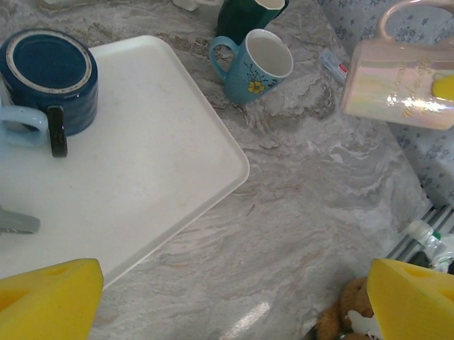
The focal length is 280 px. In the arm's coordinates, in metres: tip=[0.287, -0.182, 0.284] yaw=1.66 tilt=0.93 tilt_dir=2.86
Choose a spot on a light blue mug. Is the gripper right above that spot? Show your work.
Light blue mug: pixel (267, 47)
Going straight down, the gripper lands at: (130, 283)
Gap right in the image ≈ 0.144 m
Gap up in the image ≈ 0.340 m
Image right, in the arm's axes = (cos(yaw), sin(yaw)) = (cos(1.66), sin(1.66)) = (-0.089, 0.996)
Image up, in the arm's axes = (-sin(yaw), cos(yaw)) = (-0.996, -0.089)
Move = gap right · image right + gap up · image up = 0.144 · (-0.089, 0.996) + 0.340 · (-0.996, -0.089) = (-0.351, 0.113) m
New position = tip + move = (0.287, -0.182) + (-0.351, 0.113) = (-0.064, -0.069) m
Distance to move = √((-0.351)² + 0.113²) = 0.369 m
Lined up (within 0.02 m)? 0.369 ≥ 0.02, so no
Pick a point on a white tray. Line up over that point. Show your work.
White tray: pixel (157, 159)
Going straight down, the gripper lands at: (130, 283)
Gap right in the image ≈ 0.012 m
Gap up in the image ≈ 0.157 m
Image right, in the arm's axes = (cos(yaw), sin(yaw)) = (cos(1.66), sin(1.66)) = (-0.089, 0.996)
Image up, in the arm's axes = (-sin(yaw), cos(yaw)) = (-0.996, -0.089)
Move = gap right · image right + gap up · image up = 0.012 · (-0.089, 0.996) + 0.157 · (-0.996, -0.089) = (-0.157, -0.002) m
New position = tip + move = (0.287, -0.182) + (-0.157, -0.002) = (0.130, -0.184) m
Distance to move = √((-0.157)² + (-0.002)²) = 0.157 m
Lined up before moving (within 0.02 m)? 0.157 ≥ 0.02, so no
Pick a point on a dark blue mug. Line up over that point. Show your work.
Dark blue mug: pixel (47, 69)
Going straight down, the gripper lands at: (130, 283)
Gap right in the image ≈ -0.116 m
Gap up in the image ≈ 0.189 m
Image right, in the arm's axes = (cos(yaw), sin(yaw)) = (cos(1.66), sin(1.66)) = (-0.089, 0.996)
Image up, in the arm's axes = (-sin(yaw), cos(yaw)) = (-0.996, -0.089)
Move = gap right · image right + gap up · image up = -0.116 · (-0.089, 0.996) + 0.189 · (-0.996, -0.089) = (-0.178, -0.132) m
New position = tip + move = (0.287, -0.182) + (-0.178, -0.132) = (0.109, -0.314) m
Distance to move = √((-0.178)² + (-0.132)²) = 0.222 m
Lined up before moving (within 0.02 m)? 0.222 ≥ 0.02, so no
